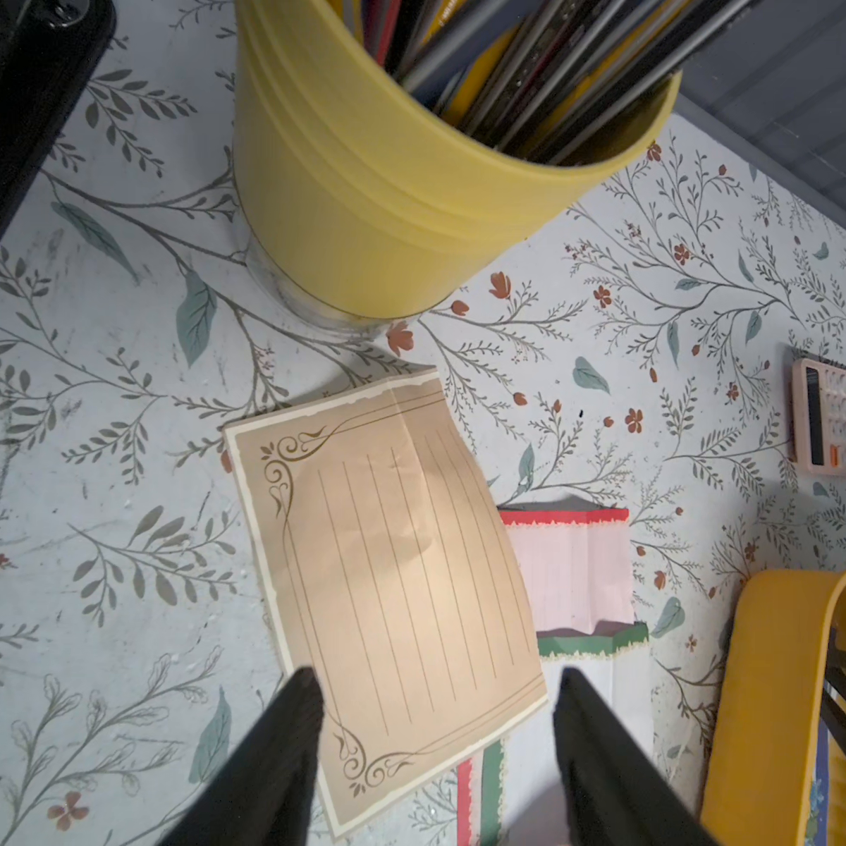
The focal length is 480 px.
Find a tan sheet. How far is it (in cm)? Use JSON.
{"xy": [396, 572], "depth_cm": 23.2}
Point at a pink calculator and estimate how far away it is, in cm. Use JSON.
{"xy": [835, 417], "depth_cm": 38.8}
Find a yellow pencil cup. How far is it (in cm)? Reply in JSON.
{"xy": [381, 185], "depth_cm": 11.3}
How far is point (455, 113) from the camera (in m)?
0.145
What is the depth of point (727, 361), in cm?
36.3
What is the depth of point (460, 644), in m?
0.246
